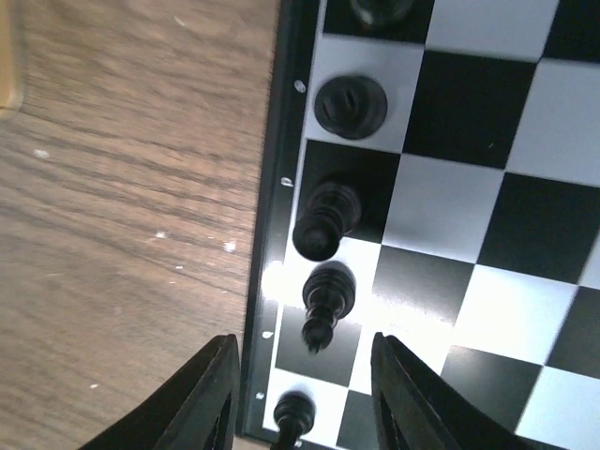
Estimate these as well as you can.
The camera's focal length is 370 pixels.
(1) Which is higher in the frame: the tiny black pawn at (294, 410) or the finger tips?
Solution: The finger tips.
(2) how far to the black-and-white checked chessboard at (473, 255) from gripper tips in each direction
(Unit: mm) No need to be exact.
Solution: Right 56 millimeters / up 11 millimeters / forward 34 millimeters.
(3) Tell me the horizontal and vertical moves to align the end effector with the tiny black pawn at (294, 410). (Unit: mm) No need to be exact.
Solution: Left 3 millimeters / down 61 millimeters.
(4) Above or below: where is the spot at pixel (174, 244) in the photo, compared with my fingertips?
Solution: Above.
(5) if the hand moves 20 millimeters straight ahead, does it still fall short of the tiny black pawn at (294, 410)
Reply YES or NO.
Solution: YES.
